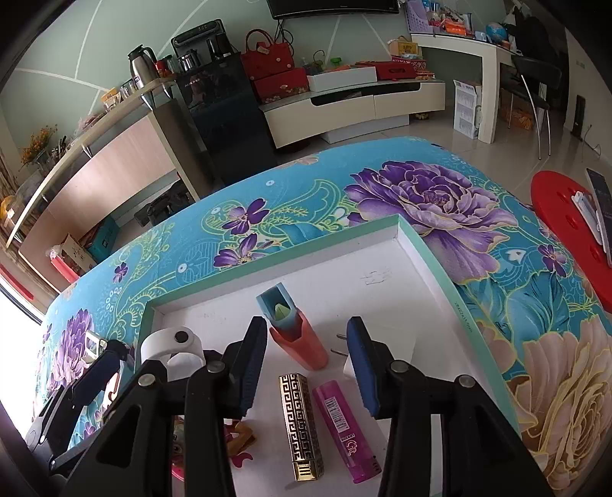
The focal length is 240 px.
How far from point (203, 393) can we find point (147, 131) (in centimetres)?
144.3

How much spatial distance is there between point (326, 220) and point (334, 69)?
1.36m

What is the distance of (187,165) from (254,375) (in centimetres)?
107.4

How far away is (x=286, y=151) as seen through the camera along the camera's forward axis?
1.30 meters

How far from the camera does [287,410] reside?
0.14 meters

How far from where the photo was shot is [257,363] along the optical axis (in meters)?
0.09

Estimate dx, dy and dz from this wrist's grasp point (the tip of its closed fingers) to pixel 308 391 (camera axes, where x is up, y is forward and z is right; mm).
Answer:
(-61, 30, 2)

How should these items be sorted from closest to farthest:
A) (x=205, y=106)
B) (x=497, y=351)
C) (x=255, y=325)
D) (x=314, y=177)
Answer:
1. (x=255, y=325)
2. (x=497, y=351)
3. (x=314, y=177)
4. (x=205, y=106)

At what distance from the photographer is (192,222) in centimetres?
33.2

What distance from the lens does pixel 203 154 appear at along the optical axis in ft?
4.25

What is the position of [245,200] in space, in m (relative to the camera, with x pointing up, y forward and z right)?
(0.092, 0.327, -0.087)

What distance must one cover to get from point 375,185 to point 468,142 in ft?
4.75

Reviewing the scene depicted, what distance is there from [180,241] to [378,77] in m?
1.49

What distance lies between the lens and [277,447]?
13.5 cm

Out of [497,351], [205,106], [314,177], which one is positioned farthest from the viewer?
[205,106]

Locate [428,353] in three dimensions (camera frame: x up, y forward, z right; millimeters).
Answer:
(-69, 152, 95)

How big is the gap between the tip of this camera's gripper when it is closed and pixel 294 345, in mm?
13

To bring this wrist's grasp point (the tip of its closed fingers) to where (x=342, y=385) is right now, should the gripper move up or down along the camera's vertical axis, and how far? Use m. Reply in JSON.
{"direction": "down", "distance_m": 0.054}

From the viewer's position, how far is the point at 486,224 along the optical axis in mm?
203

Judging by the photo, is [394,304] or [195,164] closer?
[394,304]

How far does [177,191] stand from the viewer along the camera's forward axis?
1.11m

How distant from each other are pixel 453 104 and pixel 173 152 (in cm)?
201.6

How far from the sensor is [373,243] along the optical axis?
22.7cm

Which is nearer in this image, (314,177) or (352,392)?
(352,392)

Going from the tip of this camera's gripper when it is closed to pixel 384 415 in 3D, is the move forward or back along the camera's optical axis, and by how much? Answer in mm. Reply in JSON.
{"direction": "back", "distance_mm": 68}

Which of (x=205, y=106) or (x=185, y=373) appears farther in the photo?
(x=205, y=106)

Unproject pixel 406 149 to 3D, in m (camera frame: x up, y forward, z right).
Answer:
(0.190, 0.331, 0.169)
